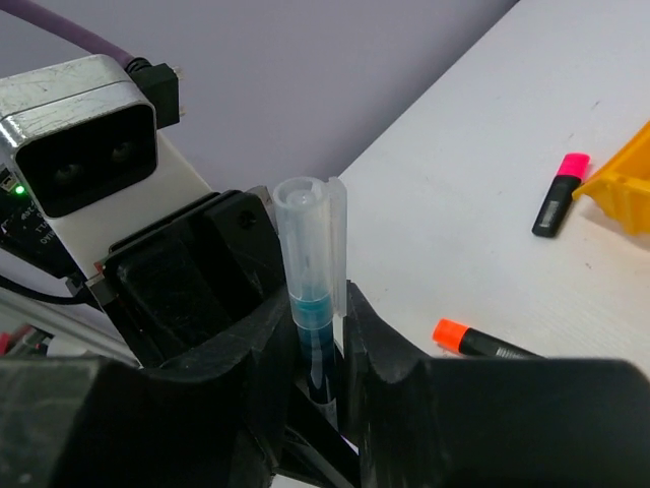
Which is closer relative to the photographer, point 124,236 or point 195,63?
point 124,236

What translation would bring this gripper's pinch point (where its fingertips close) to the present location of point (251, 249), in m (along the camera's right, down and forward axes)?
(-0.026, -0.016, 0.003)

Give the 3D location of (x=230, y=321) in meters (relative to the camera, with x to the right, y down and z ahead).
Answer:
(-0.038, 0.029, 0.144)

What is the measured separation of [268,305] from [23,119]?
0.084m

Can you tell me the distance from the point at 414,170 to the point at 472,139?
9.2cm

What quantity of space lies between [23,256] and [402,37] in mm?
696

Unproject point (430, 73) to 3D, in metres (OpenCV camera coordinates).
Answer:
(0.185, -0.322, 0.763)

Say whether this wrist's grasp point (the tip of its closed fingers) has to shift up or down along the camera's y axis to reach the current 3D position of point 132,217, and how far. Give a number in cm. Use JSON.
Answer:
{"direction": "up", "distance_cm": 2.8}

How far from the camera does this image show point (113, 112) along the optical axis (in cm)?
11.7

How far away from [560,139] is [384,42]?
365 mm

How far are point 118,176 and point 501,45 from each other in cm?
71.2

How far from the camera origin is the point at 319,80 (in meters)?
0.674

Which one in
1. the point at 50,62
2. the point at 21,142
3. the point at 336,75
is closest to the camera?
the point at 21,142

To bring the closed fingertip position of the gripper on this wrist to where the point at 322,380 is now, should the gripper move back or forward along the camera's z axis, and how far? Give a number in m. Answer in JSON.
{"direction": "back", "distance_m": 0.020}

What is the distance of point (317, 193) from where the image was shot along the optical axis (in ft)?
0.283

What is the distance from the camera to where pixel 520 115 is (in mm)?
546

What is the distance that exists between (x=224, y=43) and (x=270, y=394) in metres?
0.599

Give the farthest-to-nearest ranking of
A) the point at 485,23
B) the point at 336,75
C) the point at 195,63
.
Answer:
the point at 485,23 → the point at 336,75 → the point at 195,63

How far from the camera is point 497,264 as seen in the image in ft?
1.409

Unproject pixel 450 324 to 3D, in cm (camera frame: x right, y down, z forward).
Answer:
(11.8, 8.4, 40.2)

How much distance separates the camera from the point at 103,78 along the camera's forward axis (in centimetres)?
12.0

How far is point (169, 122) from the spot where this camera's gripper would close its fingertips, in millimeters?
85

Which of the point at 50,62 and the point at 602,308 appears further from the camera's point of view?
the point at 50,62

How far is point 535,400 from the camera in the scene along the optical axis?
3.2 cm

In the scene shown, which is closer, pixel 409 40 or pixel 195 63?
pixel 195 63

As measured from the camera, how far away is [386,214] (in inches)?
22.90

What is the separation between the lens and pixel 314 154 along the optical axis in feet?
2.380
